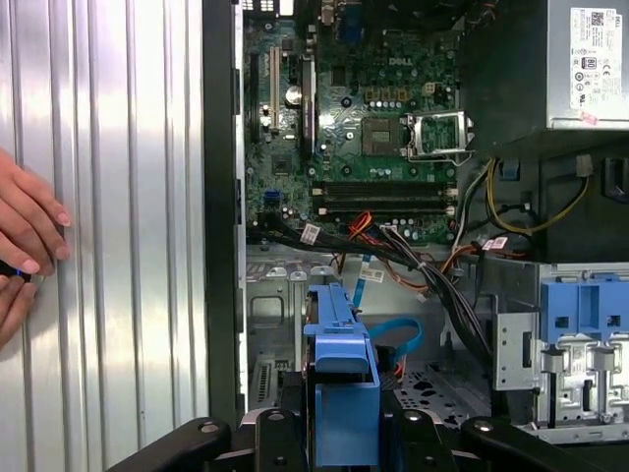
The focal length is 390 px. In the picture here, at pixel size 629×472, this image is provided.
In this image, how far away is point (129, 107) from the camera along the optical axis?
427mm

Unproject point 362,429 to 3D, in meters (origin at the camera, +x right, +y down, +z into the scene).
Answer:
(0.016, 0.061, 0.124)

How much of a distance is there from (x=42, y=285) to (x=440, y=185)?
452 mm

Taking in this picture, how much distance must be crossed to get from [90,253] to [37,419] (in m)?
0.195

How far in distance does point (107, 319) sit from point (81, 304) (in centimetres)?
3.4

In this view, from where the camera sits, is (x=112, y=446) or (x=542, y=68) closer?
(x=542, y=68)

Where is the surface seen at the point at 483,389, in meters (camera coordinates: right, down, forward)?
(0.172, 0.150, 0.389)

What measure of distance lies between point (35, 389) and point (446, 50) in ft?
1.946

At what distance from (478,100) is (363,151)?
128mm

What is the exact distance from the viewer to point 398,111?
431mm

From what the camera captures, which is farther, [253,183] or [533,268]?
[253,183]

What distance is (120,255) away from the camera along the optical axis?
1.412 ft

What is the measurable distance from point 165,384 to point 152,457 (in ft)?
1.269

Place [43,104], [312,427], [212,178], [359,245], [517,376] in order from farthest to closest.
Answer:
[43,104], [359,245], [517,376], [212,178], [312,427]

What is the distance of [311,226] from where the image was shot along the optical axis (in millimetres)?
349

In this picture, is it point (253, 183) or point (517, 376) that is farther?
point (253, 183)

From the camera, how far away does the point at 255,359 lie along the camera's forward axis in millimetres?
439

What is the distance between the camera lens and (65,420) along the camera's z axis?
17.02 inches

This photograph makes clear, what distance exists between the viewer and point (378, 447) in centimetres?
12.4

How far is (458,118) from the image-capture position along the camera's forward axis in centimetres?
41.9

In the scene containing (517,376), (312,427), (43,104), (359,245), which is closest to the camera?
(312,427)

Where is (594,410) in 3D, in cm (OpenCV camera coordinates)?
(22.5, 13.6, 30.8)

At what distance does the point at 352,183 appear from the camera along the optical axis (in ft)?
1.390
